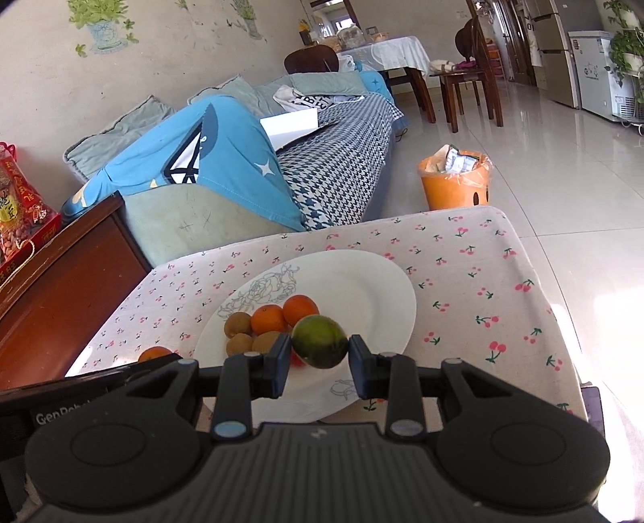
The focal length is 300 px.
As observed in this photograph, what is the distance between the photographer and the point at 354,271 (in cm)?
29.3

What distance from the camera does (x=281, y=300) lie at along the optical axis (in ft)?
1.008

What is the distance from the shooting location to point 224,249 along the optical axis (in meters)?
0.454

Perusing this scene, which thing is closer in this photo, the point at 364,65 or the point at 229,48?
the point at 229,48

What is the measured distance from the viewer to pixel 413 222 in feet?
1.123

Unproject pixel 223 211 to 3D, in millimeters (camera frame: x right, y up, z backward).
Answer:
(-138, 89, -420)

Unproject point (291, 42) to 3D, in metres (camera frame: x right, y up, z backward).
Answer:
(-0.230, 2.026, -2.069)

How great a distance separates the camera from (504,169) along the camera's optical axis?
3.619ft

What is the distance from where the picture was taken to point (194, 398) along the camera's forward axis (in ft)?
0.253

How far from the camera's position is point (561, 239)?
2.148 ft

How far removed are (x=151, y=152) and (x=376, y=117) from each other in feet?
3.728

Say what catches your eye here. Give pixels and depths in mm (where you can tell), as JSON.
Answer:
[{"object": "green fruit", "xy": [320, 340], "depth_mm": 137}, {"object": "plate", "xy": [374, 293], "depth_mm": 257}, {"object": "orange", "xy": [155, 353]}]

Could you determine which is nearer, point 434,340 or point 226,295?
point 434,340

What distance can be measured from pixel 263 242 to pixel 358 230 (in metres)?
0.139

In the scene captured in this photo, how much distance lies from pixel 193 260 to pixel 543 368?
1.625 feet

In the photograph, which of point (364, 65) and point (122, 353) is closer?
point (122, 353)

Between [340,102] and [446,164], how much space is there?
112.0 cm

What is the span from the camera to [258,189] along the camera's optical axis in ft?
1.283
